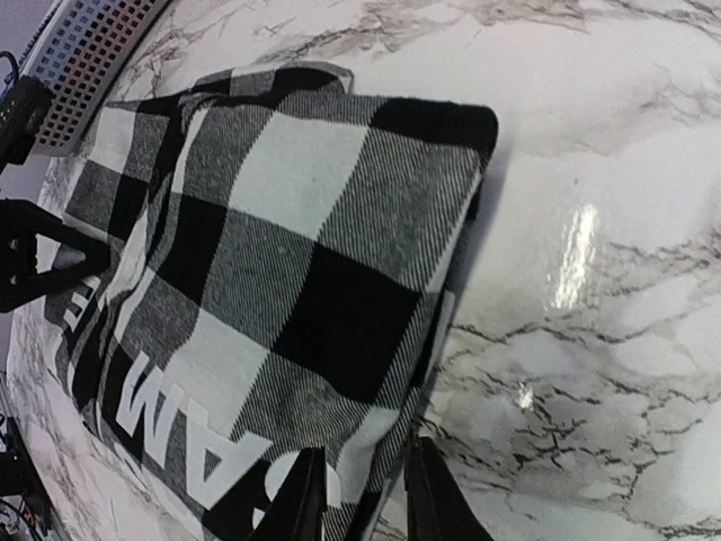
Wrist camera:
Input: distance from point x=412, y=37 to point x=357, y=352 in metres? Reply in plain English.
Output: Roughly 0.142 m.
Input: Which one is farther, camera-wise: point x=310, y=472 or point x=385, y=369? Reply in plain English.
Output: Point x=385, y=369 is farther.
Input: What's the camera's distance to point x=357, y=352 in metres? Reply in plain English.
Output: 0.115 m.
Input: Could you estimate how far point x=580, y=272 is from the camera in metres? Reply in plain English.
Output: I'd say 0.111 m.
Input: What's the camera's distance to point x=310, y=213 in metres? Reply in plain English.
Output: It's 0.121 m away.
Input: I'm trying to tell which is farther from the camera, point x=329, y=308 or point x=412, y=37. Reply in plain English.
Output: I think point x=412, y=37.
